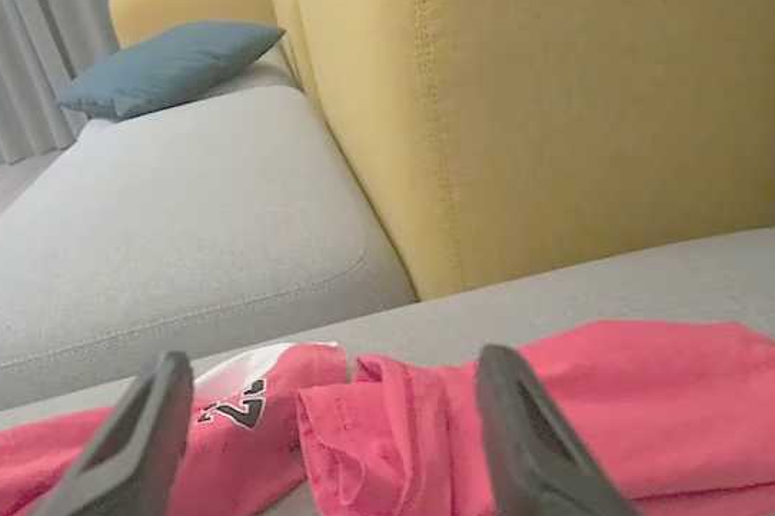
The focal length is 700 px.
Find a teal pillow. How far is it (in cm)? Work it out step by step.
Position in the image: (155, 75)
Edges: (77, 109), (270, 26)
Apparent span = sqrt((270 - 77)^2 + (109 - 26)^2) = 210 px
Actual span ≈ 52.2 cm
Depth = focal length * actual span / apparent span = 700 * 52.2 / 210 = 174.0 cm
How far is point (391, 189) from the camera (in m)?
0.676
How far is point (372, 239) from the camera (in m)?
0.705
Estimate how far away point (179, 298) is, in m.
0.646
